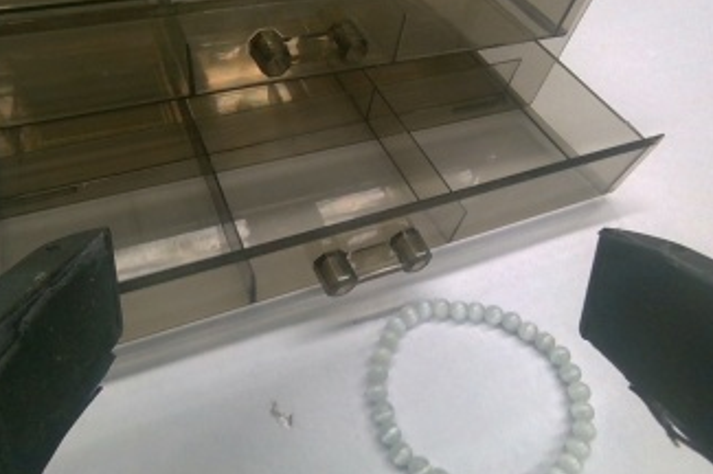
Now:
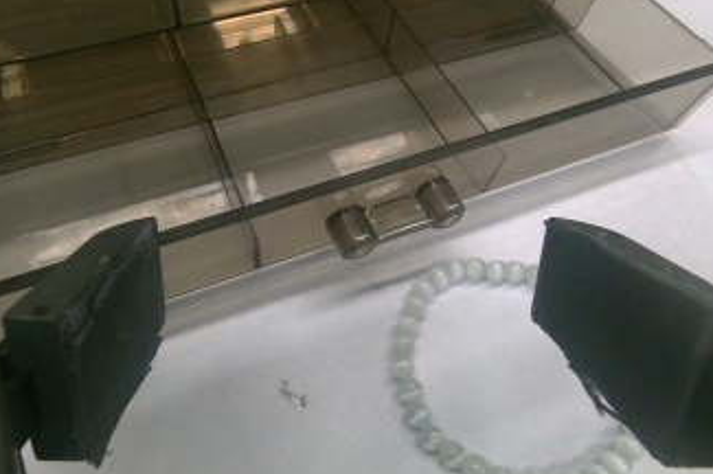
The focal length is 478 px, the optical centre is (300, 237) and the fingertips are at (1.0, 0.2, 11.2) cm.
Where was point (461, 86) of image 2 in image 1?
[430, 151]
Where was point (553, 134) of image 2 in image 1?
[508, 195]
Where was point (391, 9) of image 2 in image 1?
[372, 84]
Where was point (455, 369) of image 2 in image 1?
[422, 394]
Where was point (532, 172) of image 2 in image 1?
[490, 226]
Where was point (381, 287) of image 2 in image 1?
[359, 322]
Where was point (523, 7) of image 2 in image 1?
[485, 85]
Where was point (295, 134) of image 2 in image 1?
[287, 187]
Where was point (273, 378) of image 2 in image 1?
[264, 400]
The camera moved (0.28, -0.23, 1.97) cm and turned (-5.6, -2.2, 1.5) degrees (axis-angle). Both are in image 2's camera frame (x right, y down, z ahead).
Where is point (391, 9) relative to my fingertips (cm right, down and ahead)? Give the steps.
In image 1: (372, 84)
Lens distortion: small
Corrected for the turn = (372, 84) rotated by (5.6, 2.2, -1.5) degrees = (389, 27)
Parallax in y = 27 - 9 = 18 px
Pixels from centre = 27 - 237 = -210 px
Depth = (focal length * move down - pixels from centre * move ahead) / parallax = (478 * (-0.23) - (-210) * 1.97) / 18 = (-109.94 - (-413.7)) / 18 = 303.76 / 18 = 16.9 cm
Right of the camera = (x - centre x) * depth / focal length = (391 - 300) * 16.9 / 478 = 3.2 cm
Down from the camera = (y - centre y) * depth / focal length = (9 - 237) * 16.9 / 478 = -8.1 cm
From the fingertips = (right, down, depth) - fingertips = (3.2, -8.1, 16.9) - (1.0, 0.2, 11.2) = (2.2, -8.3, 5.7) cm
Between the fingers? no
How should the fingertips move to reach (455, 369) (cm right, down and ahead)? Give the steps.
In image 1: (422, 394)
Lens distortion: small
Corrected for the turn = (422, 394) rotated by (5.6, 2.2, -1.5) degrees = (442, 342)
Parallax in y = 342 - 369 = -27 px
Pixels from centre = 342 - 237 = 105 px
Depth = (focal length * move down - pixels from centre * move ahead) / parallax = (478 * (-0.23) - 105 * 1.97) / (-27) = (-109.94 - 206.85) / (-27) = -316.79 / (-27) = 11.7 cm
Right of the camera = (x - centre x) * depth / focal length = (455 - 300) * 11.7 / 478 = 3.8 cm
Down from the camera = (y - centre y) * depth / focal length = (369 - 237) * 11.7 / 478 = 3.2 cm
From the fingertips = (right, down, depth) - fingertips = (3.8, 3.2, 11.7) - (1.0, 0.2, 11.2) = (2.8, 3.0, 0.5) cm
Between the fingers? no
